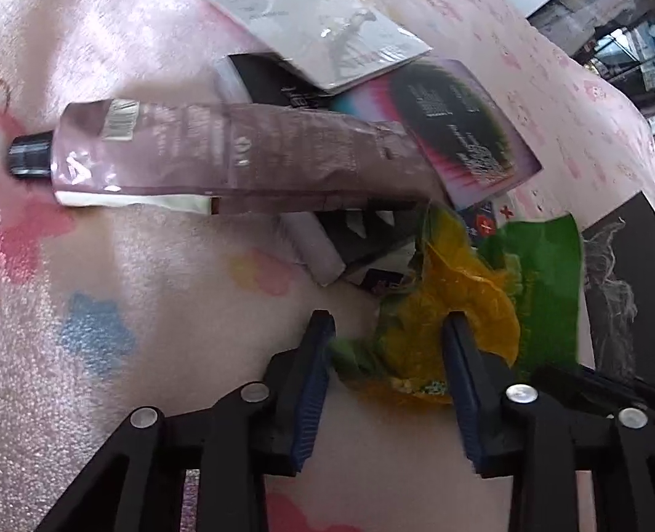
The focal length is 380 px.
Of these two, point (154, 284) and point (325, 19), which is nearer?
point (154, 284)

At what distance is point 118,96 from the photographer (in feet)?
0.35

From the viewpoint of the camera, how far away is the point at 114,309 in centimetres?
8.5

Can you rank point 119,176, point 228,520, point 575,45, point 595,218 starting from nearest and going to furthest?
point 228,520
point 119,176
point 595,218
point 575,45

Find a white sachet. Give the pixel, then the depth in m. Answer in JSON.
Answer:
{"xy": [320, 33], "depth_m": 0.166}

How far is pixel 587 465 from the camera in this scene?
5.8 centimetres

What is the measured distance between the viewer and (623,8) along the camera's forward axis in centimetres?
113.9

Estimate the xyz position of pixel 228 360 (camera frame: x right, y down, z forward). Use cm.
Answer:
(-2.8, 2.6, 10.0)

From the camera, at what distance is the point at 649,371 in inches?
8.45

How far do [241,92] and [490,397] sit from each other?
13.4 cm

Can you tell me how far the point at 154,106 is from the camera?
3.68 inches

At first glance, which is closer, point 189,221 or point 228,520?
point 228,520

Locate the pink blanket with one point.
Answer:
(48, 317)

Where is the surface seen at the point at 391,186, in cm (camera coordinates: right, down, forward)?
(2.0, -2.6, 11.8)

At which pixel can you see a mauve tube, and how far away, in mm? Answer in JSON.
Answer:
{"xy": [240, 150], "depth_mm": 100}

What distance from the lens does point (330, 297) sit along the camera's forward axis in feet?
0.43

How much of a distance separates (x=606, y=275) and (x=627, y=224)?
2.61 inches

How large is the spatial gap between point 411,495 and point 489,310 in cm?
7.0

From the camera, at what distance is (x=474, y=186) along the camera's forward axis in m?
0.17

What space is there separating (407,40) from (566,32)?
76.93 inches
